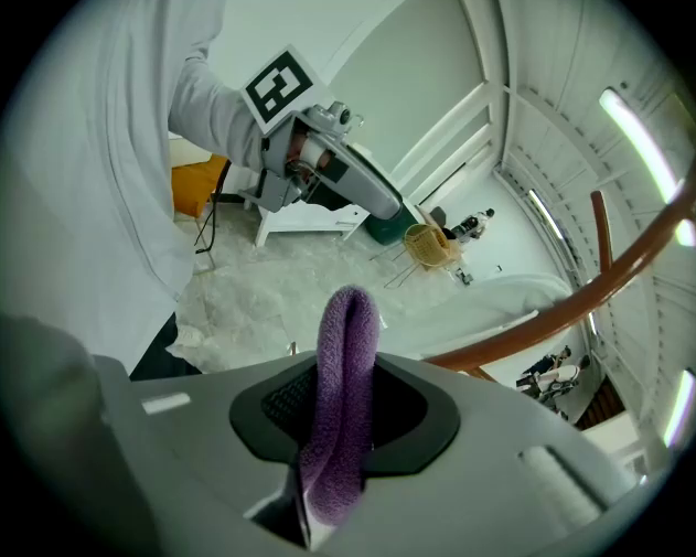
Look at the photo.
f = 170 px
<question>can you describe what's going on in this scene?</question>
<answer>a fisheye view shows a gray gripper holding a fuzzy purple cloth, with someone in white holding another gripper that has a black and white marker on it. behind them is a bright room with a pale floor, a woven chair and long ceiling lights. a few other people are visible in the background.</answer>
<question>Has the folded purple cloth near (x=342, y=403) got more than 14 cm of space between it and the camera?</question>
<answer>no</answer>
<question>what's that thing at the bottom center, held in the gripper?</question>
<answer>a folded purple cloth</answer>
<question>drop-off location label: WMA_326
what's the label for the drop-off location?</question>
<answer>the drop-off location label is WMA_326.</answer>
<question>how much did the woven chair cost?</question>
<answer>can't tell from the photo</answer>
<question>Estimate the camera's range to the surface at (x=340, y=265). (in cm)</question>
<answer>155 cm</answer>
